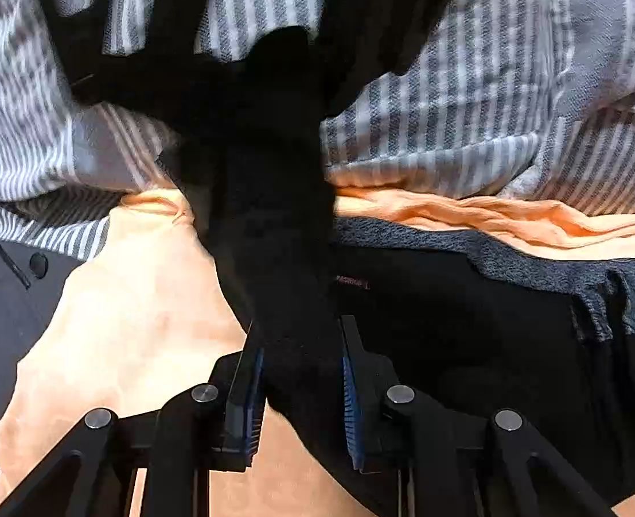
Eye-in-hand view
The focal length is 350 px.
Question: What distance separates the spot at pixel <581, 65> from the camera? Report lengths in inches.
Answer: 7.8in

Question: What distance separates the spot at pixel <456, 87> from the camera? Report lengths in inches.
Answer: 8.8in

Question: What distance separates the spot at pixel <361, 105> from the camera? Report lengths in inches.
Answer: 9.4in

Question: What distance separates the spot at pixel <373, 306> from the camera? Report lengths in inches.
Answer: 9.7in

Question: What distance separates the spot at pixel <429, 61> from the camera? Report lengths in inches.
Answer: 8.4in

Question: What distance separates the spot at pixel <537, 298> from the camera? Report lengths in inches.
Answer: 9.9in

